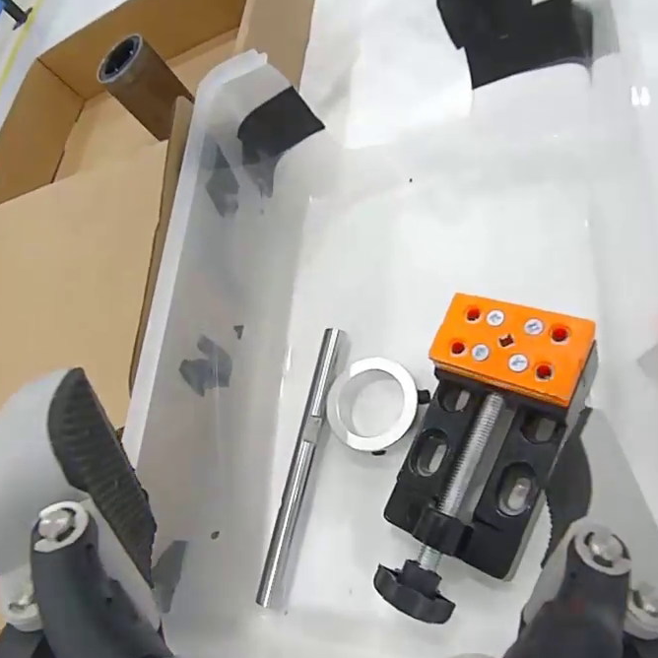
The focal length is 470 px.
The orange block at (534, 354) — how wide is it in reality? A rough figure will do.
4 cm.
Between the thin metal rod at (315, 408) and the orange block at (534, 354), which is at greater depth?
The thin metal rod.
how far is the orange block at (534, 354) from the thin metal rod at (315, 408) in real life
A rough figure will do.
12 cm.
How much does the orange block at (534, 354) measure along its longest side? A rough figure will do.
6 cm.
